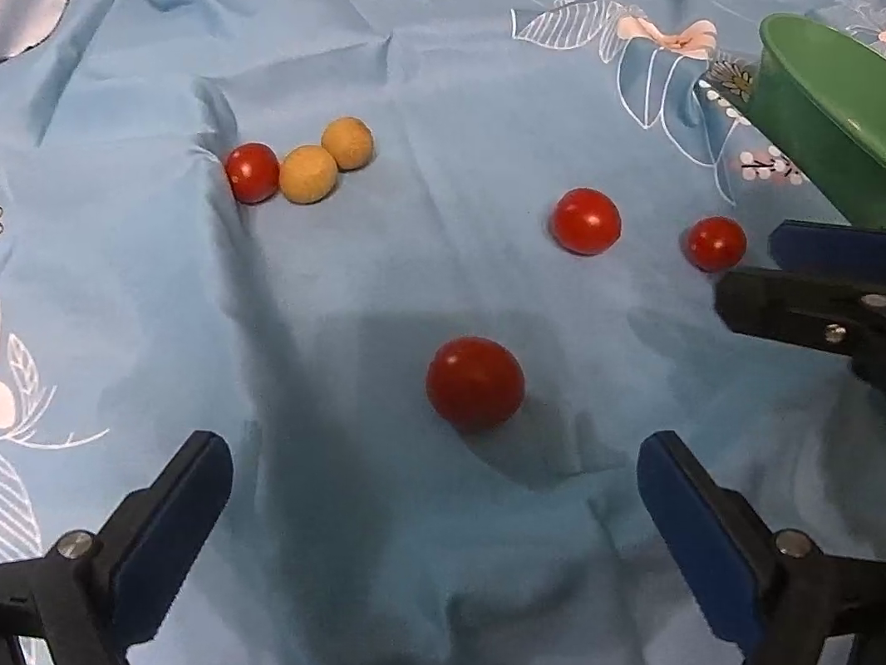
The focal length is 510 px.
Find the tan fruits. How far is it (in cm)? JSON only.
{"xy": [323, 161], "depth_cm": 22.0}
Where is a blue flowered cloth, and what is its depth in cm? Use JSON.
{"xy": [356, 26], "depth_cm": 27.7}
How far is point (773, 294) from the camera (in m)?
0.11
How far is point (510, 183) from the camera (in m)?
0.24
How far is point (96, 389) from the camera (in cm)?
16.5
